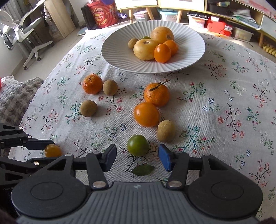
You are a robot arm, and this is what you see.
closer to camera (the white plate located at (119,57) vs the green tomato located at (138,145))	the green tomato
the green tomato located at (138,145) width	0.027 m
